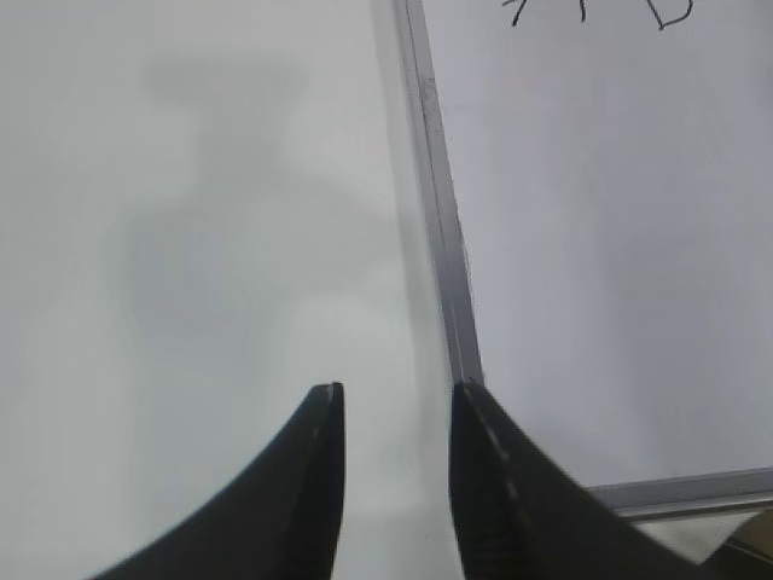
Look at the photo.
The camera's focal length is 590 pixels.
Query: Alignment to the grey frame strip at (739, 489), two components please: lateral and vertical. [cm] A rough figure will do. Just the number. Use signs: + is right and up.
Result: [20, -17]
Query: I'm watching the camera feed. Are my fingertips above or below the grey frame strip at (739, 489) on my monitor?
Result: above
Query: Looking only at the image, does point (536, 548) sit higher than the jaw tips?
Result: no
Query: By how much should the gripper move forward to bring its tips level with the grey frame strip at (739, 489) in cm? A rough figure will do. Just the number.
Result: 17
